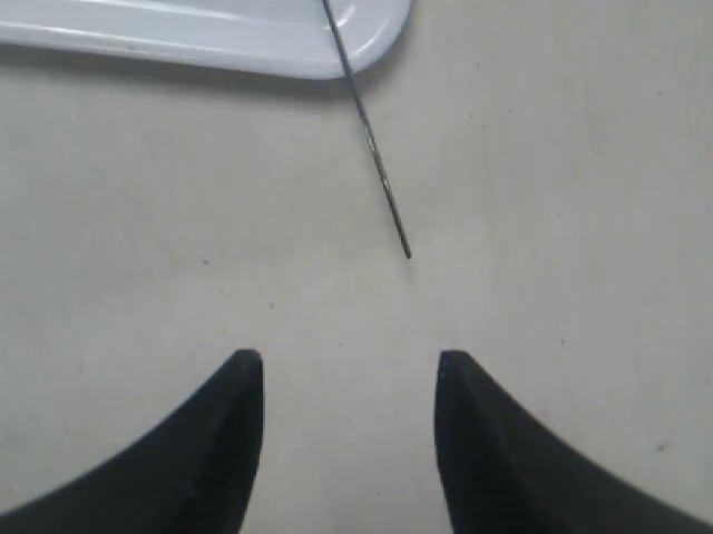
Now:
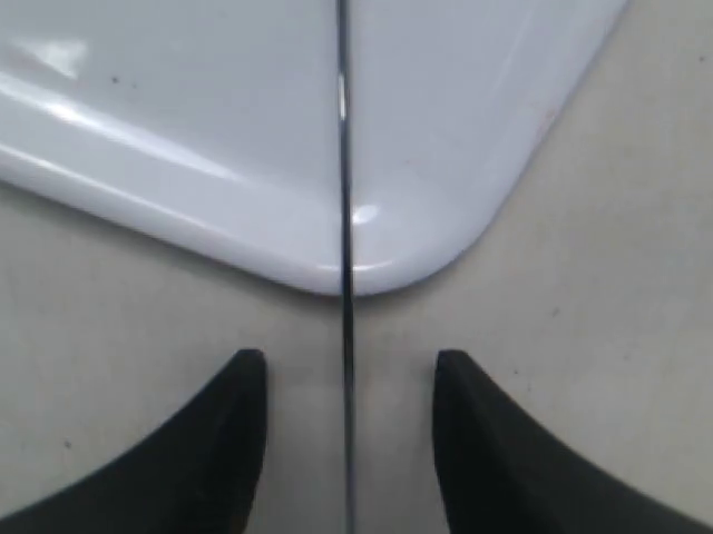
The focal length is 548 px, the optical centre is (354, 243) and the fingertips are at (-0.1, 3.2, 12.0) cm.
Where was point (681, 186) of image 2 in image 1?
out of view
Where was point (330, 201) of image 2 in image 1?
[320, 19]
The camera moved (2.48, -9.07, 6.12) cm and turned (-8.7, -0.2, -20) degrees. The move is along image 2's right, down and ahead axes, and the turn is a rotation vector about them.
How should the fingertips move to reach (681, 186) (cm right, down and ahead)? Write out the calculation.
Same point in image 1: out of view, so can't triangulate
Depth ≈ 11.8 cm
Right of the camera = (x - centre x) × depth / focal length = (681 - 354) × 11.8 / 548 = 7.0 cm
Down from the camera = (y - centre y) × depth / focal length = (186 - 243) × 11.8 / 548 = -1.2 cm
From the fingertips = (right, down, depth) - fingertips = (7.0, -1.2, 11.8) - (-0.1, 3.2, 12.0) = (7.1, -4.4, -0.2) cm
If I closed now, would that point be between the fingertips? no
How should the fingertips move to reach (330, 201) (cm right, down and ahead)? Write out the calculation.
Same point in image 1: (320, 19)
Lens distortion: small
With the camera's turn undone = (320, 19) rotated by (8.7, 0.2, 20) degrees = (419, -81)
Shift in y = -81 - 201 = -282 px
Pixels from centre = -81 - 243 = -324 px
Depth = (focal length × move down - pixels from centre × move ahead) / shift = (548 × (-9.07) - (-324) × 6.12) / (-282) = (-4970.36 - (-1982.88)) / (-282) = -2987.48 / (-282) = 10.6 cm
Right of the camera = (x - centre x) × depth / focal length = (330 - 354) × 10.6 / 548 = -0.5 cm
Down from the camera = (y - centre y) × depth / focal length = (201 - 243) × 10.6 / 548 = -0.8 cm
From the fingertips = (right, down, depth) - fingertips = (-0.5, -0.8, 10.6) - (-0.1, 3.2, 12.0) = (-0.4, -4.0, -1.4) cm
If I closed now, would that point be between the fingertips? no
